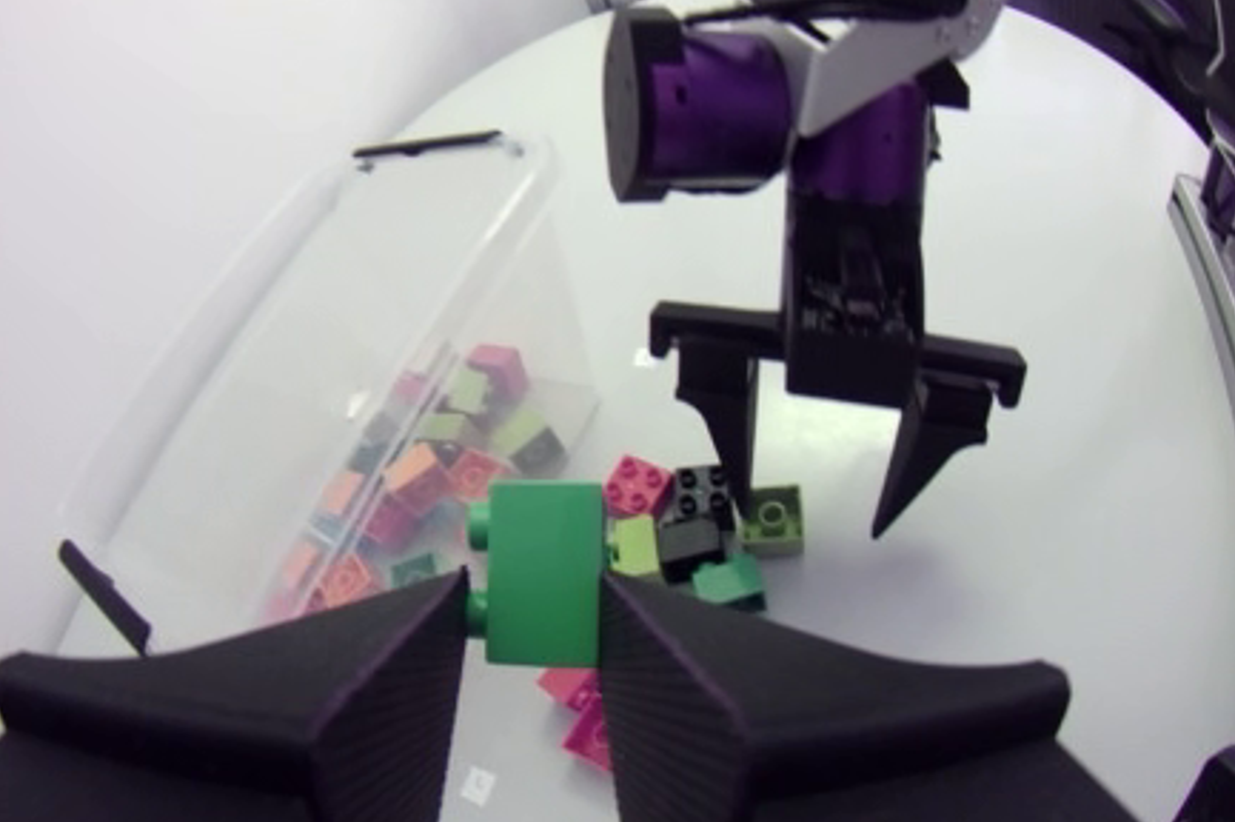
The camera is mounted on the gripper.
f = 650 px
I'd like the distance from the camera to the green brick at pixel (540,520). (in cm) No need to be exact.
10 cm.

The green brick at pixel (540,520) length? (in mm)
29 mm.

